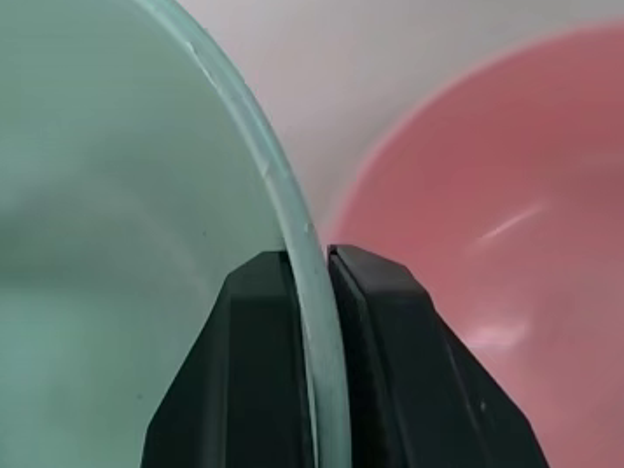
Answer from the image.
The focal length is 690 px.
Which is at a greater distance from the camera, the spot at pixel (137, 9) or the spot at pixel (107, 339)? Reply in plain English.
That's the spot at pixel (107, 339).

What's the z-distance of the spot at pixel (238, 98) from the camera? Give it in cm. Reply in plain English.
The depth is 7.6 cm.

Is it the spot at pixel (324, 428) or the spot at pixel (2, 353) that's closer to the camera? Reply in plain English.
the spot at pixel (324, 428)

How far away from the viewer does the spot at pixel (76, 280) sit? Give it in cm. Reply in plain English.
Close to 12.4 cm.

Estimate the camera's range to the spot at pixel (301, 304). Give it in cm. Reply in plain English.
The camera is 7.1 cm from the spot at pixel (301, 304).

Can you measure the spot at pixel (2, 353) to the spot at pixel (107, 339)? Give it in cm. Reply in plain English.
I'd say 2.3 cm.

